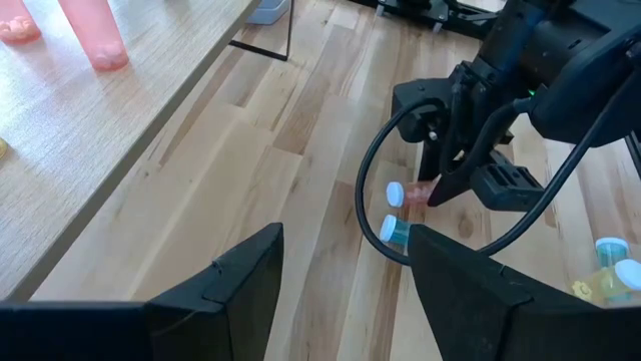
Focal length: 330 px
If the photo were rotated 90 degrees clockwise, which would be further left: the bottle seen at <613, 281> or the white cap seen at <395, 187>?
Answer: the bottle
Suppose the image is rotated so its right edge becomes the top edge. Would the white cap seen at <395, 187> be below or above the bottle seen at <613, 281>?
Answer: below
Would at least one of these be false in the camera view: 'the bottle seen at <613, 281> is right of the gripper', 'the gripper is left of the bottle seen at <613, 281>'?
Answer: no
